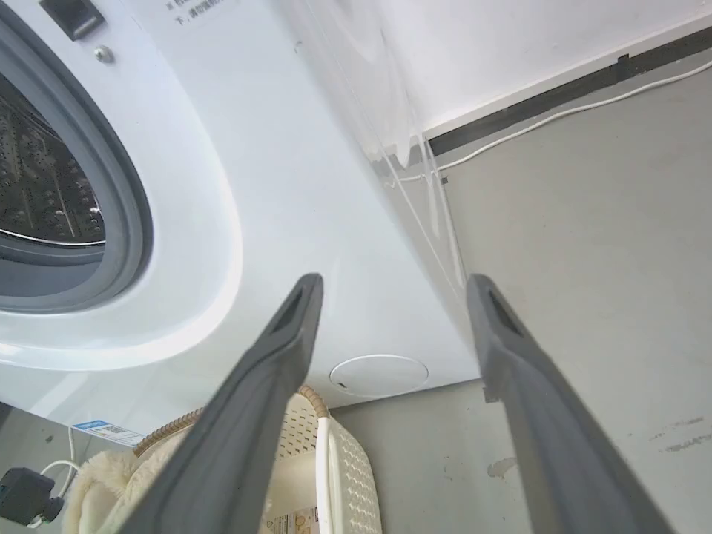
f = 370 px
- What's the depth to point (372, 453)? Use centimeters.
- 46.4 cm.
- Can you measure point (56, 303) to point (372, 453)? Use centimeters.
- 38.3 cm.
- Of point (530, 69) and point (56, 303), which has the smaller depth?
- Point (56, 303).
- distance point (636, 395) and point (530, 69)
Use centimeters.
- 59.6 cm.
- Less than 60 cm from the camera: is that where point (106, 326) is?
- Yes.
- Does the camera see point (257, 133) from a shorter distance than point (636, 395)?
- Yes.
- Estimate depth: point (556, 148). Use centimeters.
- 64.3 cm.
